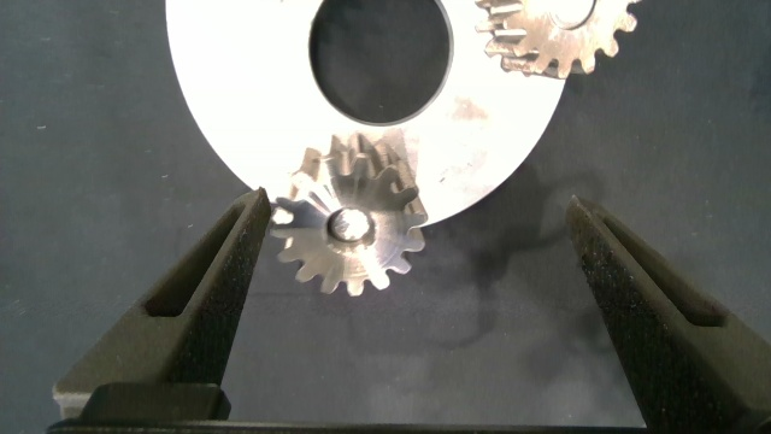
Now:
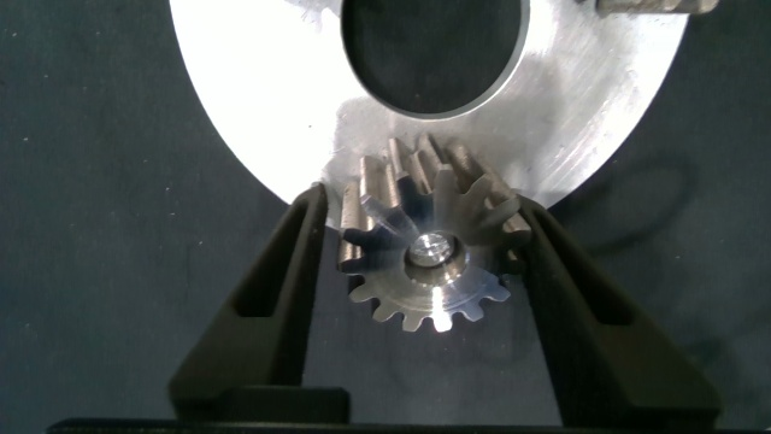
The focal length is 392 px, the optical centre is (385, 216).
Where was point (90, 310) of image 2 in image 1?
[81, 287]
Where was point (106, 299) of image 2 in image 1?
[97, 276]
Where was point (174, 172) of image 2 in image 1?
[172, 162]
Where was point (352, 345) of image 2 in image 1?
[320, 324]
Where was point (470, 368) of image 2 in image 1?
[424, 347]
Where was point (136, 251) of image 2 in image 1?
[131, 231]
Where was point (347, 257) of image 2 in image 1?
moved
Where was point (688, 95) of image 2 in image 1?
[593, 117]
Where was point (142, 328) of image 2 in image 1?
[129, 305]
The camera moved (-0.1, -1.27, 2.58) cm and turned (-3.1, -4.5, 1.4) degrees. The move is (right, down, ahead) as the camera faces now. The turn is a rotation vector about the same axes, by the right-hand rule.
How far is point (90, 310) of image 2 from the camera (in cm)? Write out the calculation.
In image 1: (81, 287)
Lens distortion: small
Without the rotation = (81, 287) rotated by (3.1, 4.5, -1.4) degrees = (131, 269)
Disparity in x = 131 - 90 = 41 px
Pixels from centre = 131 - 385 = -254 px
Depth = (focal length × move right - pixels from centre × move ahead) / disparity = (392 × (-0.1) - (-254) × 2.58) / 41 = (-39.2 - (-655.32)) / 41 = 616.12 / 41 = 15.0 cm
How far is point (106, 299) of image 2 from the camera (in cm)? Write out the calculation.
In image 1: (97, 276)
Lens distortion: small
Without the rotation = (97, 276) rotated by (3.1, 4.5, -1.4) degrees = (145, 258)
Disparity in y = 258 - 299 = -41 px
Pixels from centre = 258 - 216 = 42 px
Depth = (focal length × move down - pixels from centre × move ahead) / disparity = (392 × (-1.27) - 42 × 2.58) / (-41) = (-497.84 - 108.36) / (-41) = -606.2 / (-41) = 14.8 cm
